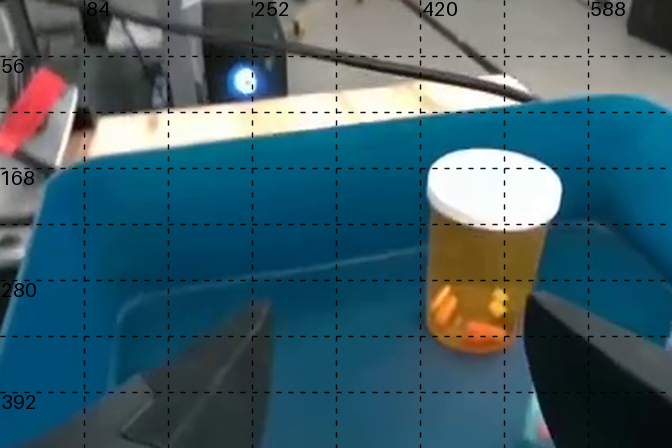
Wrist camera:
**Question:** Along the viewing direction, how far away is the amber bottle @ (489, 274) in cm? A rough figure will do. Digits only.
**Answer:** 20

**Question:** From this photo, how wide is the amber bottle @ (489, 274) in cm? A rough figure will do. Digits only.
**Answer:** 4

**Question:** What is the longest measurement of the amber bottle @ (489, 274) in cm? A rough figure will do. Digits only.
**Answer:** 8

